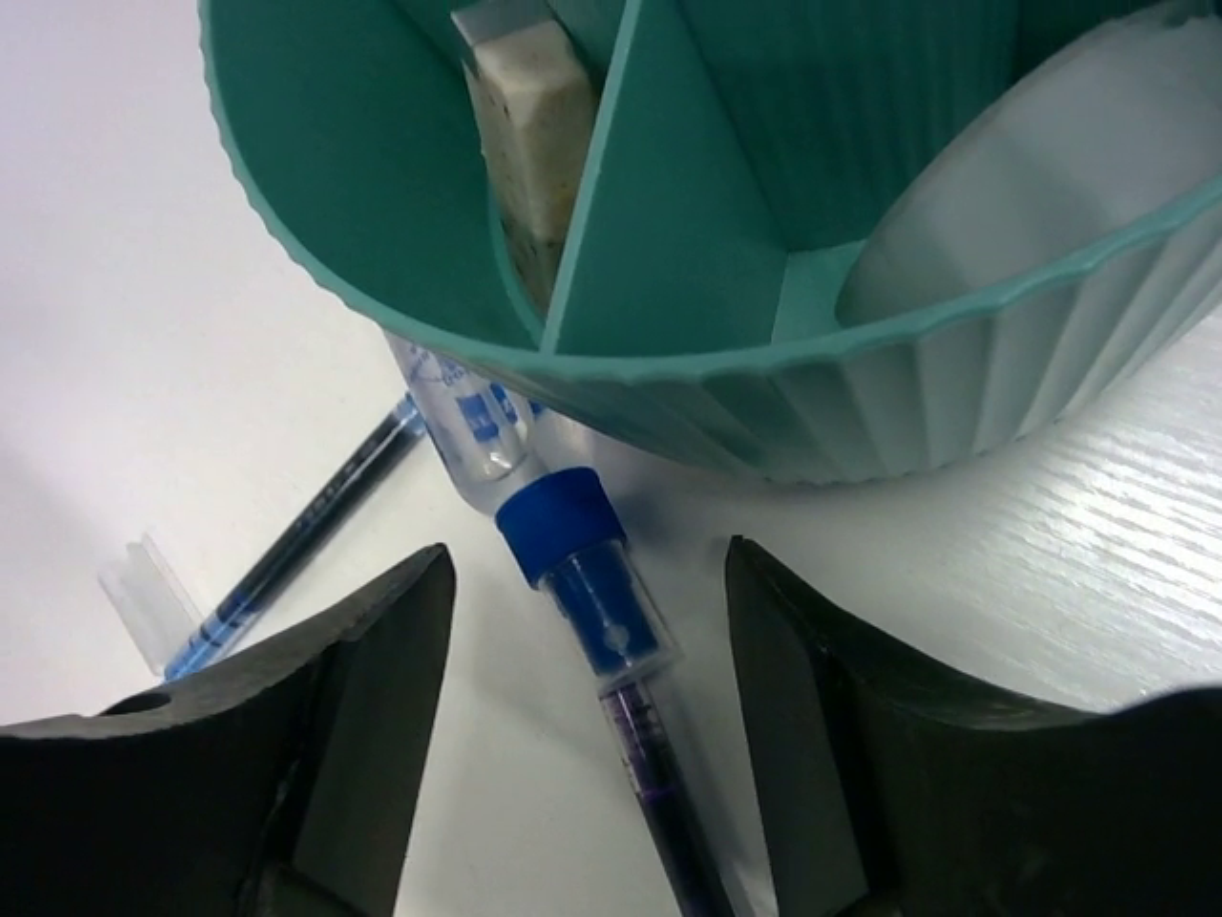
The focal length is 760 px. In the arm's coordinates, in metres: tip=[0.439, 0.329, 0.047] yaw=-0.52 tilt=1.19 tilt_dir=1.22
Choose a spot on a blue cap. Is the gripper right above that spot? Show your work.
Blue cap: at (562, 514)
Where the gripper would land: (588, 561)
Error right in the image ≈ 0.000 m
Error up in the image ≈ 0.008 m
Image right, in the arm's axes = (cos(yaw), sin(yaw)) = (cos(-0.52), sin(-0.52)) = (0.868, -0.497)
Image up, in the arm's axes = (-sin(yaw), cos(yaw)) = (0.497, 0.868)
Move = error right × image right + error up × image up = 0.000 × (0.868, -0.497) + 0.008 × (0.497, 0.868) = (0.004, 0.007) m
Target = tip + move = (0.439, 0.329) + (0.004, 0.007) = (0.443, 0.336) m
Length of the move = √(0.004² + 0.007²) = 0.008 m
Lined up (within 0.02 m)? 0.008 < 0.02, so yes
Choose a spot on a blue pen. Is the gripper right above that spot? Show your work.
Blue pen: at (401, 428)
Where the gripper would land: (588, 561)
Error right in the image ≈ -0.054 m
Error up in the image ≈ 0.038 m
Image right, in the arm's axes = (cos(yaw), sin(yaw)) = (cos(-0.52), sin(-0.52)) = (0.868, -0.497)
Image up, in the arm's axes = (-sin(yaw), cos(yaw)) = (0.497, 0.868)
Move = error right × image right + error up × image up = -0.054 × (0.868, -0.497) + 0.038 × (0.497, 0.868) = (-0.028, 0.060) m
Target = tip + move = (0.439, 0.329) + (-0.028, 0.060) = (0.411, 0.389) m
Length of the move = √((-0.028)² + 0.060²) = 0.066 m
Lined up (within 0.02 m)? 0.066 ≥ 0.02, so no
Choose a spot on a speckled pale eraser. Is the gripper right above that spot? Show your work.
Speckled pale eraser: at (531, 94)
Where the gripper would land: (588, 561)
Error right in the image ≈ 0.023 m, ignoring height (the point only appears left of the landing spot because of the viewpoint)
Error up in the image ≈ 0.050 m
Image right, in the arm's axes = (cos(yaw), sin(yaw)) = (cos(-0.52), sin(-0.52)) = (0.868, -0.497)
Image up, in the arm's axes = (-sin(yaw), cos(yaw)) = (0.497, 0.868)
Move = error right × image right + error up × image up = 0.023 × (0.868, -0.497) + 0.050 × (0.497, 0.868) = (0.045, 0.032) m
Target = tip + move = (0.439, 0.329) + (0.045, 0.032) = (0.484, 0.361) m
Length of the move = √(0.045² + 0.032²) = 0.055 m
Lined up (within 0.02 m)? 0.055 ≥ 0.02, so no
